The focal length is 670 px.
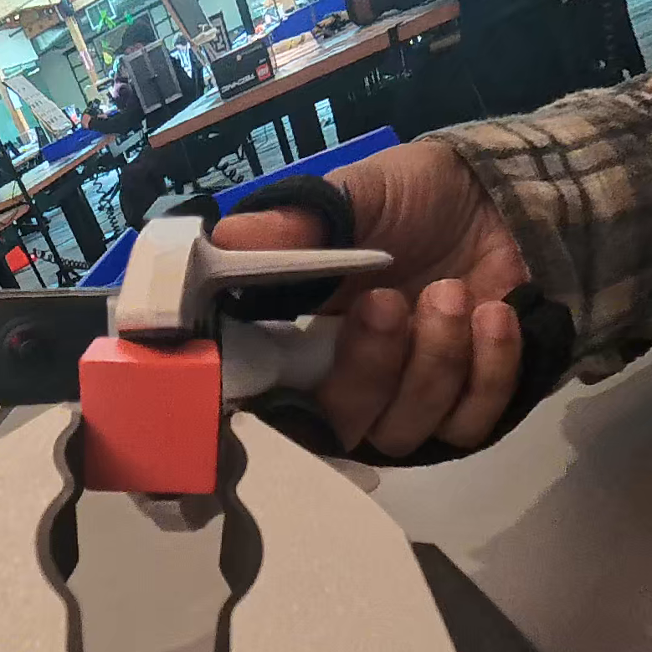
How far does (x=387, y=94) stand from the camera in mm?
2168

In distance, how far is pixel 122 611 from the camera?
0.33 m

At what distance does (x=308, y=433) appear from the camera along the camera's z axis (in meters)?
0.20

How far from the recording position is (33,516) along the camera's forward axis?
85 millimetres

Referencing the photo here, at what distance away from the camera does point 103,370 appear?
115 mm

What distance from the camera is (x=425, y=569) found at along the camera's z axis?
0.09 m

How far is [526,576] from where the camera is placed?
29.2 centimetres

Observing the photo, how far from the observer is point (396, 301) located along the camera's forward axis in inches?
8.23

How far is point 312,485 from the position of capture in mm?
104
